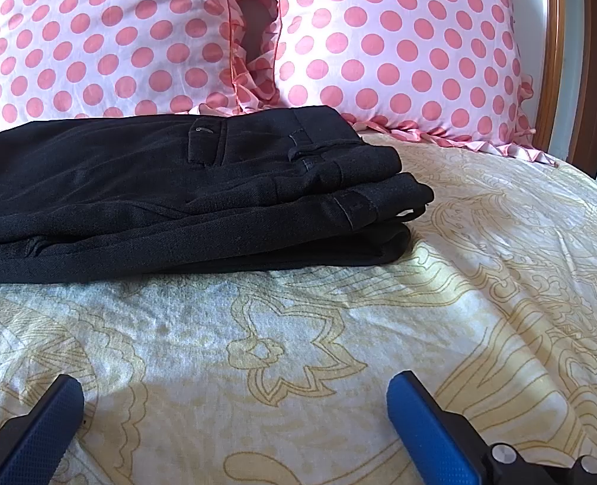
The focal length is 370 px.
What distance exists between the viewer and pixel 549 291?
175 mm

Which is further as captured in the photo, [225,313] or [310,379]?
[225,313]

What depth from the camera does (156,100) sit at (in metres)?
0.397

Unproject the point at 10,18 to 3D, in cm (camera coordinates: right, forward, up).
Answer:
(-36.2, 30.5, 32.2)

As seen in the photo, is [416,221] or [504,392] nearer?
[504,392]

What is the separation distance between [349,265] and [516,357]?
0.295ft

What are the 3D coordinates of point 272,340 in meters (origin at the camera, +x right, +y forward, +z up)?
(-0.009, 0.132, -0.037)

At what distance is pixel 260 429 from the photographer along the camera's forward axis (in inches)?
3.93

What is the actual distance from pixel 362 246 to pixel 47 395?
0.477ft

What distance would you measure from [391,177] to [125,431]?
15.7cm

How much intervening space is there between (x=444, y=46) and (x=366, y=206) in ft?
1.221

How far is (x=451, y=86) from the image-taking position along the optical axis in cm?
41.6

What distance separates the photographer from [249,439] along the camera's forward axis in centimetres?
9.6

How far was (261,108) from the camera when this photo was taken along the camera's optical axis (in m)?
0.447

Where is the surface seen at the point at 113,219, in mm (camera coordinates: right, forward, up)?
(-77, 139, 11)

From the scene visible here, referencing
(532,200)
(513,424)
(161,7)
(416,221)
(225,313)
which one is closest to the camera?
(513,424)

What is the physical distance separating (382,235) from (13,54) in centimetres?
51.0

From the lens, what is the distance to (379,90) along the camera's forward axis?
1.377ft

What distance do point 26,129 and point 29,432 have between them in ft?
1.014

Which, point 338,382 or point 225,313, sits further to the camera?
point 225,313

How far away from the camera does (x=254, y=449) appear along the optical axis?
0.306ft

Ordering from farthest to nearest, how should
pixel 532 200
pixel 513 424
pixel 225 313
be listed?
pixel 532 200 → pixel 225 313 → pixel 513 424

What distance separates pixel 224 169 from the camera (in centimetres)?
20.5
